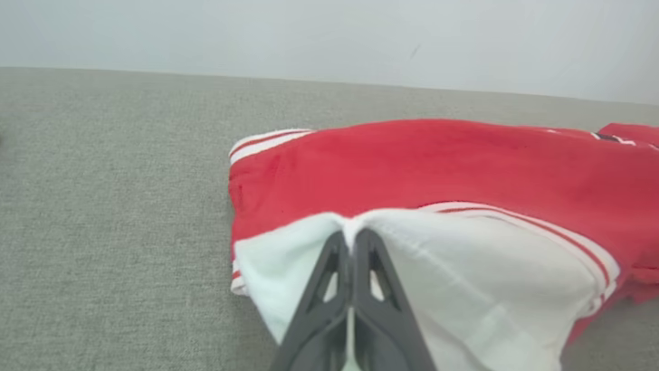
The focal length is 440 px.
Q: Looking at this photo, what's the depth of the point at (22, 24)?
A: 21.6in
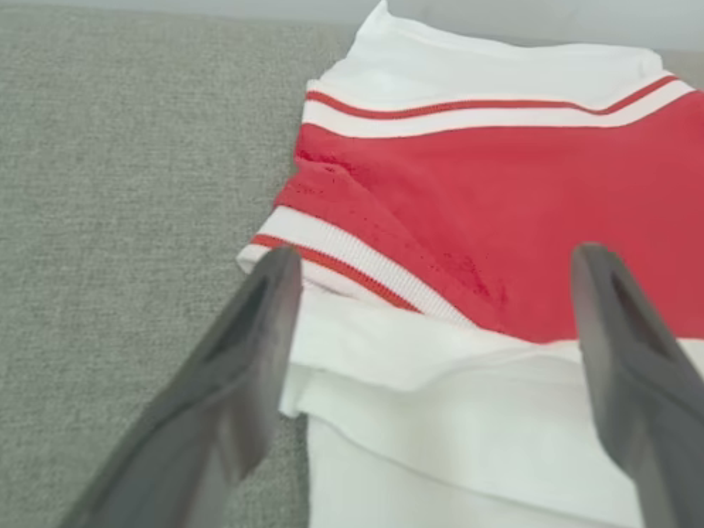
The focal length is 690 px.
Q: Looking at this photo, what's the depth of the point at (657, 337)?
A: 3.2in
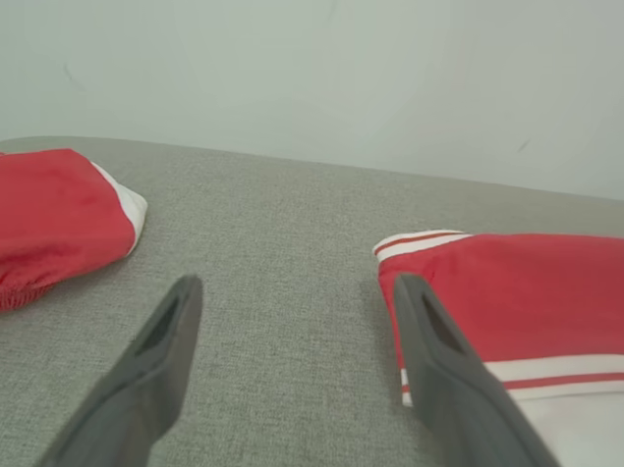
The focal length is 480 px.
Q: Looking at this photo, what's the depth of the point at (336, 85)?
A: 24.1in
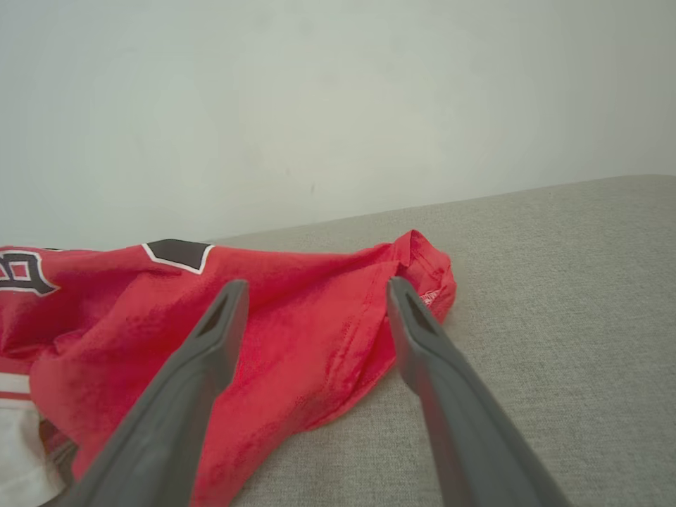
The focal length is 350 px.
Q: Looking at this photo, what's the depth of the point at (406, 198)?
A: 23.4in
